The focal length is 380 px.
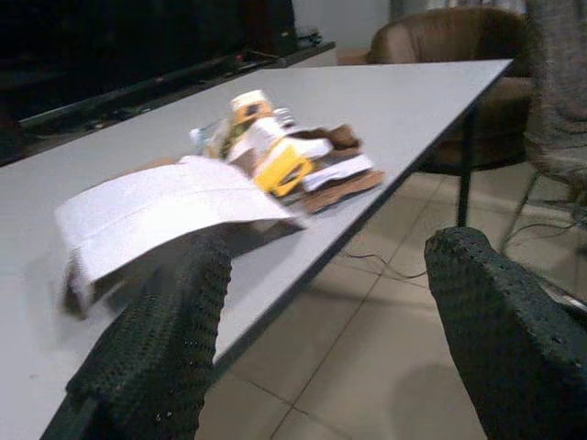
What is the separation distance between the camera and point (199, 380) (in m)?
0.076

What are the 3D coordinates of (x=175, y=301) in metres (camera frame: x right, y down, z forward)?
(-0.022, 0.015, 0.069)

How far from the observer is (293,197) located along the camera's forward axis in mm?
387

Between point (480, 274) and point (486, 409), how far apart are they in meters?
0.026

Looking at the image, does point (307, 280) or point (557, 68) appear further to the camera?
point (557, 68)

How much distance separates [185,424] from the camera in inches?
2.72

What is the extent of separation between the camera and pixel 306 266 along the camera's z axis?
0.305 meters

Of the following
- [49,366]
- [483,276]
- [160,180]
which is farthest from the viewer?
[160,180]

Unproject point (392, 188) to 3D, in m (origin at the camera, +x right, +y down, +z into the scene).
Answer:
(0.102, -0.033, 0.402)

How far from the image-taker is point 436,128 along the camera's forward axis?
1.668ft

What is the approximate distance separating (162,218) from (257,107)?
0.726 feet

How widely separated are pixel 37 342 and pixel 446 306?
0.300 m

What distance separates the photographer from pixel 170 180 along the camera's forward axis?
32.6cm

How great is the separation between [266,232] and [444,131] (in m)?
0.305

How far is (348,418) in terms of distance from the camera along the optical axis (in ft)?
2.911

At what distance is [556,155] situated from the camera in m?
0.973

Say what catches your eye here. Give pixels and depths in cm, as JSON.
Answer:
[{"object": "yellow packet", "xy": [279, 168], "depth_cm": 37.5}]

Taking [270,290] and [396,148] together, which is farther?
[396,148]
